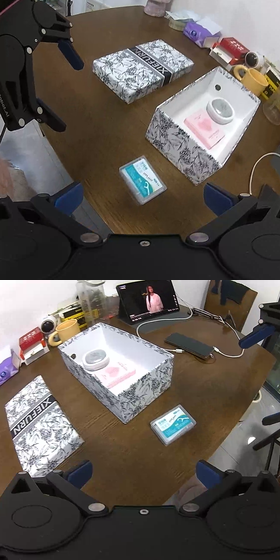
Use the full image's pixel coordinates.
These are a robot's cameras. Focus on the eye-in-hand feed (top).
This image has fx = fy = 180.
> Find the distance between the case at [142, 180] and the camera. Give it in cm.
The camera is 33.4 centimetres from the case at [142, 180].
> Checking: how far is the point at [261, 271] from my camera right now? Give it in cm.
It's roughly 3.4 centimetres from the lens.
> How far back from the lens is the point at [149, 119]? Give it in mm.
About 437 millimetres.
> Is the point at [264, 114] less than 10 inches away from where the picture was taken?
No.
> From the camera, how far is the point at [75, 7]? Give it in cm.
About 139.4 centimetres.
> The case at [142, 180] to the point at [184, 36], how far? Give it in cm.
They're about 67.8 centimetres apart.
